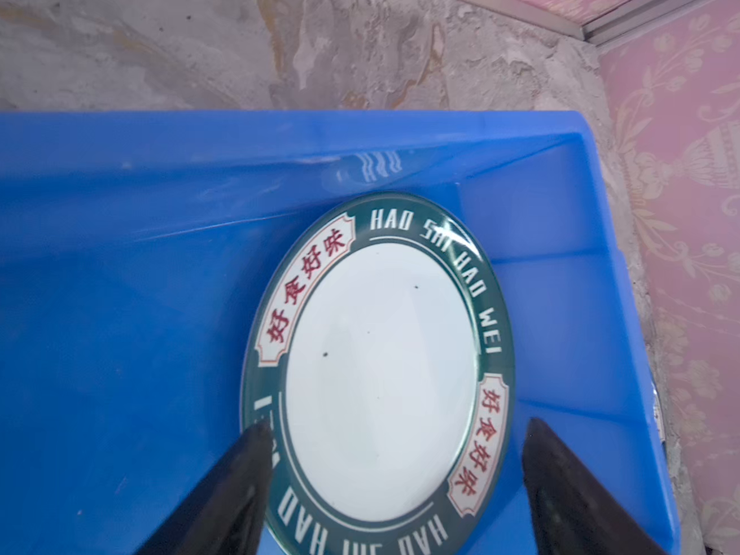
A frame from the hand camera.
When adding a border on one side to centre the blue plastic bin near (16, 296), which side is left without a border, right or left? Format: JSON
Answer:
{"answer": "right"}
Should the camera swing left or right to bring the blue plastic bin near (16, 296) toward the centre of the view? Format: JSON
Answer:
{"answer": "left"}
